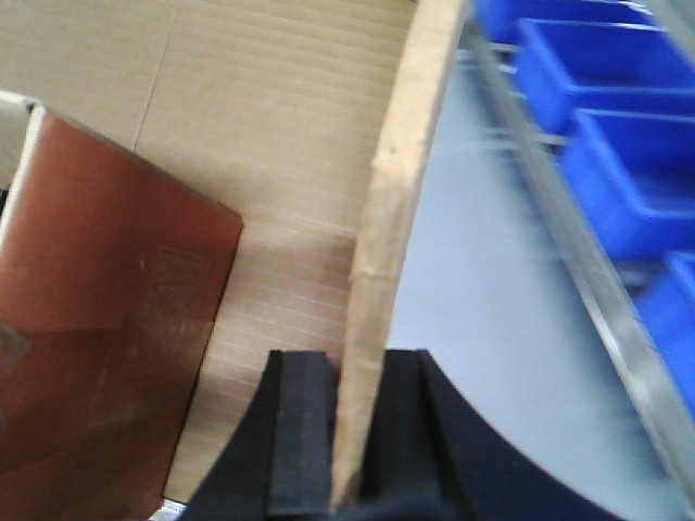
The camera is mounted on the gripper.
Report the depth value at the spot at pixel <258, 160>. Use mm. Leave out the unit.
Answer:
266
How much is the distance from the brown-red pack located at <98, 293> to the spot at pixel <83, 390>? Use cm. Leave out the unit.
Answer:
2.9
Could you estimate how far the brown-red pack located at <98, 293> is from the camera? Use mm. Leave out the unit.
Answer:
153
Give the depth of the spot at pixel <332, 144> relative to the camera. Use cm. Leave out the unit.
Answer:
27.2
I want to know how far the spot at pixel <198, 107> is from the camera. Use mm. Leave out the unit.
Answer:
283
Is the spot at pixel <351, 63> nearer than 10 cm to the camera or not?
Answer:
No
